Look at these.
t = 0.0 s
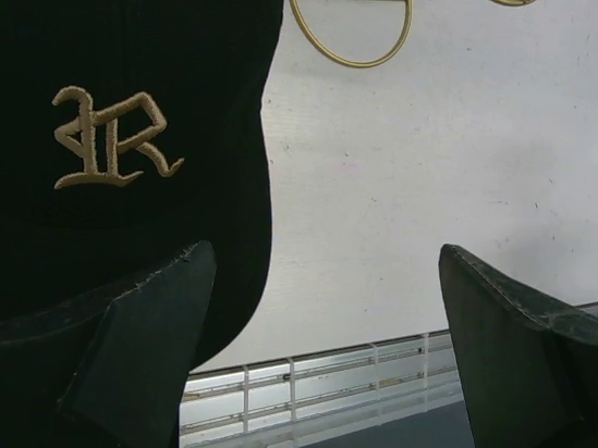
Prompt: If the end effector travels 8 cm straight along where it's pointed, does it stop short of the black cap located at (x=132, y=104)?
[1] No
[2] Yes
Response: 1

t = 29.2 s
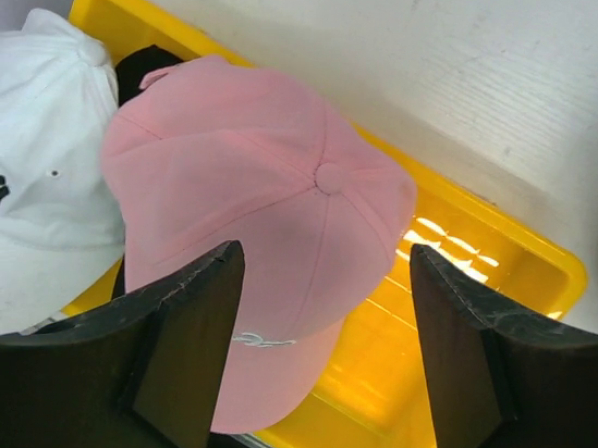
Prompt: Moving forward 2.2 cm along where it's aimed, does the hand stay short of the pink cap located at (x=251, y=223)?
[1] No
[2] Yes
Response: 2

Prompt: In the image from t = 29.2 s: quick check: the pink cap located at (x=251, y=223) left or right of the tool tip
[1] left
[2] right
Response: 1

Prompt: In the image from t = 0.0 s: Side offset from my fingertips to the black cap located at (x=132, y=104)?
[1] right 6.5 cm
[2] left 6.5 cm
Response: 2

